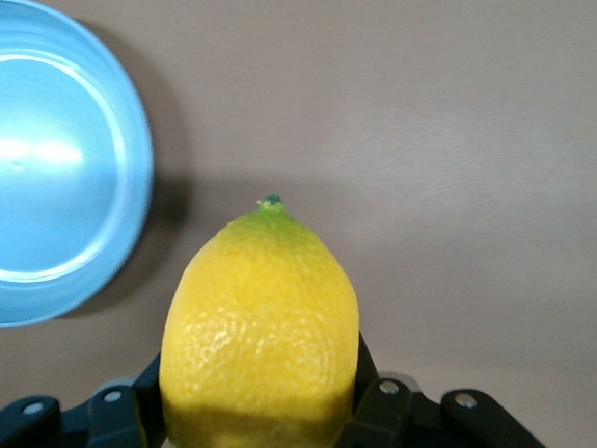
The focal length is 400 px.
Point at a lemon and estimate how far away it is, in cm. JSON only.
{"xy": [260, 364], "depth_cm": 9.9}
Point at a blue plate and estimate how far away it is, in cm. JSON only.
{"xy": [56, 146], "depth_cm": 25.6}
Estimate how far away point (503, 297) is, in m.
0.250
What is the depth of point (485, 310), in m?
0.251
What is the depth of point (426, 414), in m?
0.108
